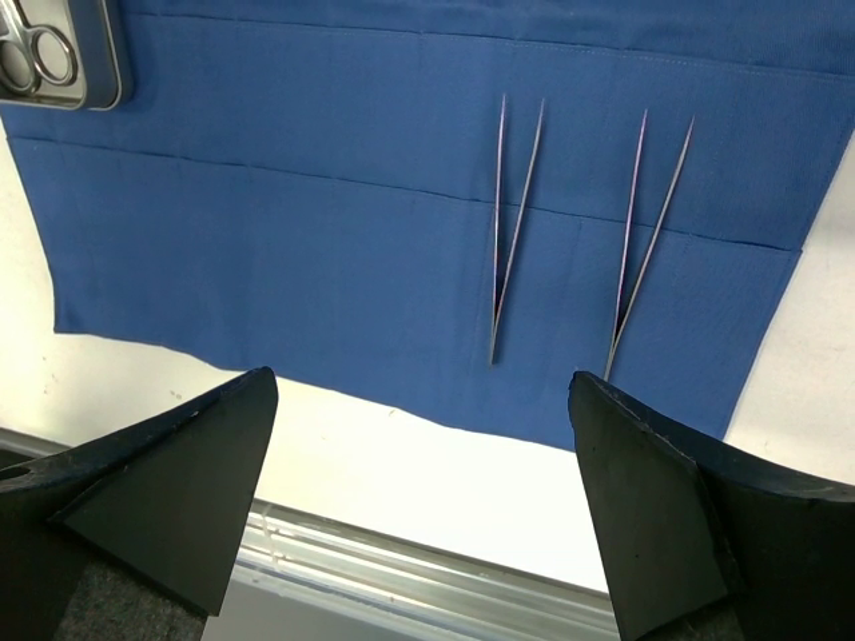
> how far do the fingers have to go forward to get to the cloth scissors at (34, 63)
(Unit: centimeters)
20
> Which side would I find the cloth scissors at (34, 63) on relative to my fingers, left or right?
left
